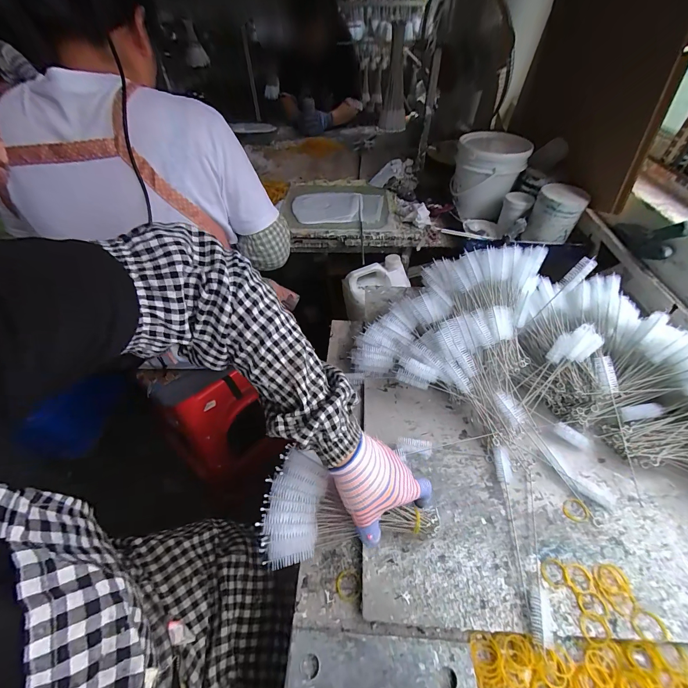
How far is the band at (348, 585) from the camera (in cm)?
39.4
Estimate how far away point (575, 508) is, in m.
0.434
